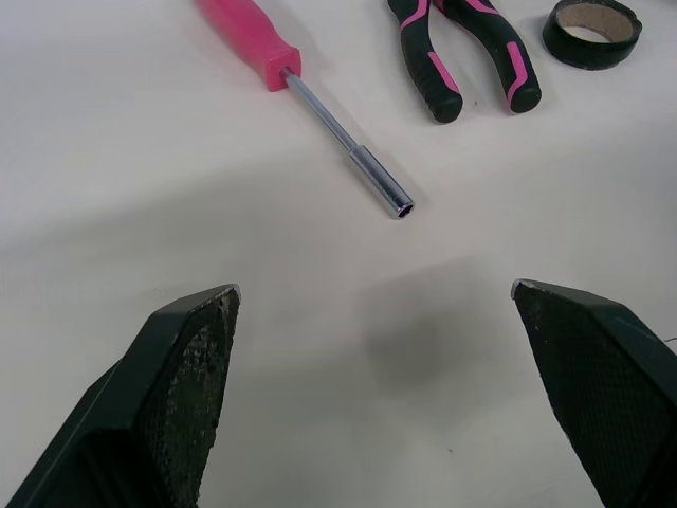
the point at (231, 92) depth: 17.2cm.
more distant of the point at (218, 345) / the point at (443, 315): The point at (443, 315).
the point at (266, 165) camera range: 15.4cm.
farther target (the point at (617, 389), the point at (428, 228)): The point at (428, 228).
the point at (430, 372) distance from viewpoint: 12.0cm.
